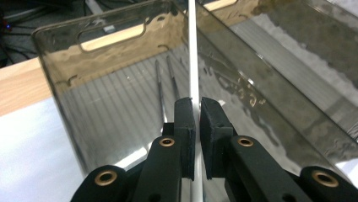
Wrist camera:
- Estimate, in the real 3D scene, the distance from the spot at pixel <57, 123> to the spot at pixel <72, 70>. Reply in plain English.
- My estimate is 68 millimetres.
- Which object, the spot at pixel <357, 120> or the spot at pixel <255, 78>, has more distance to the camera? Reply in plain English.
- The spot at pixel <357, 120> is deeper.
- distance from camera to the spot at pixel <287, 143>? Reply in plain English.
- 161 millimetres.
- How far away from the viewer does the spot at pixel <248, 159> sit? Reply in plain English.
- Around 60 millimetres.
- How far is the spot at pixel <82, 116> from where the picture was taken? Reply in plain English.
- Its depth is about 212 millimetres.
